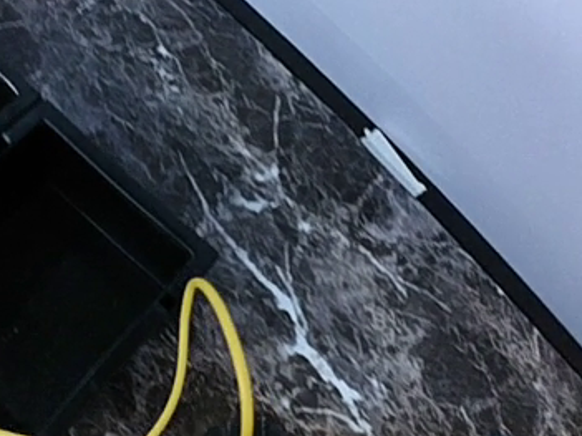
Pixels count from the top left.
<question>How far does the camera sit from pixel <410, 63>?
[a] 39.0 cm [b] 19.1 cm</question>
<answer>a</answer>
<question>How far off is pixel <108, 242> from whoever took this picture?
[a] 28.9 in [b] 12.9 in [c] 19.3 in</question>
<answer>b</answer>
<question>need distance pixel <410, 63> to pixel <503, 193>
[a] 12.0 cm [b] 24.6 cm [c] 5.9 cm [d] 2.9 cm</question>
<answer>a</answer>
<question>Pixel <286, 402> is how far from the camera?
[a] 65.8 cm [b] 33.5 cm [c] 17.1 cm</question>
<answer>b</answer>
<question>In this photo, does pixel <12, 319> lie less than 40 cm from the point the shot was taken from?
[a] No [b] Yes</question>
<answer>b</answer>
